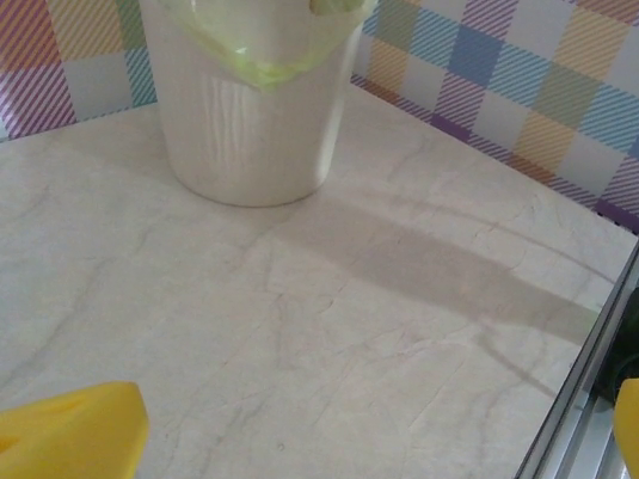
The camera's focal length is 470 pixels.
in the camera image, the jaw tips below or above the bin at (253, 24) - below
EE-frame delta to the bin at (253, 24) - left: 4in, up: 2in, forward: 16in
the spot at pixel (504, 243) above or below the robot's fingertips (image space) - above
